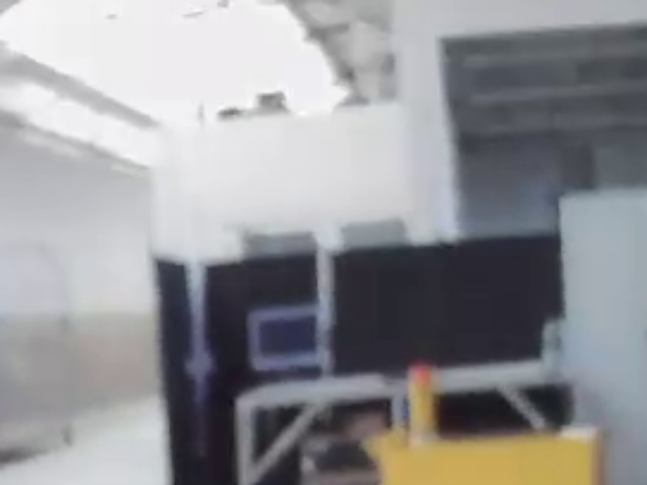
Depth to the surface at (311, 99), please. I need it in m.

Somewhere near 10.56 metres.

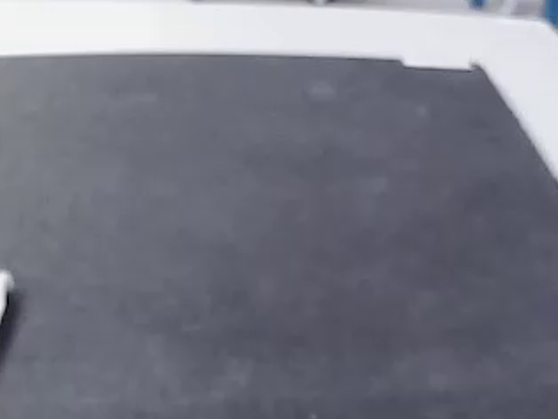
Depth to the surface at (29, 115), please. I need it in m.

Somewhere near 0.74 metres.

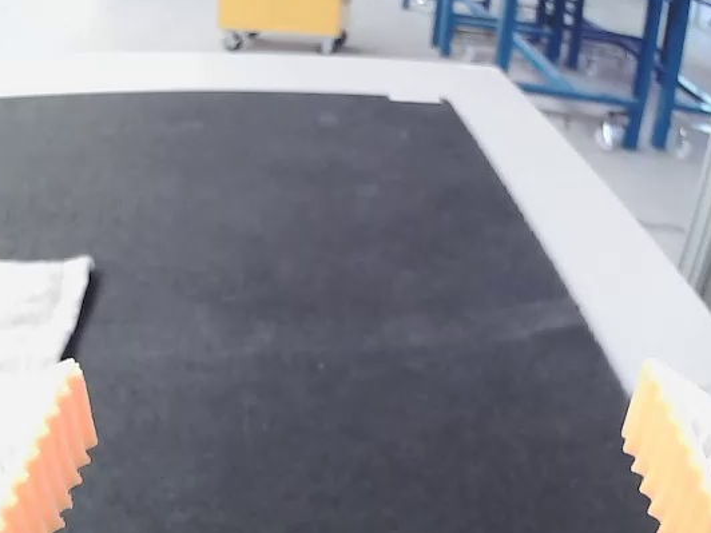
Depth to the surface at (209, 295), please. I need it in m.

Somewhere near 0.48 metres.

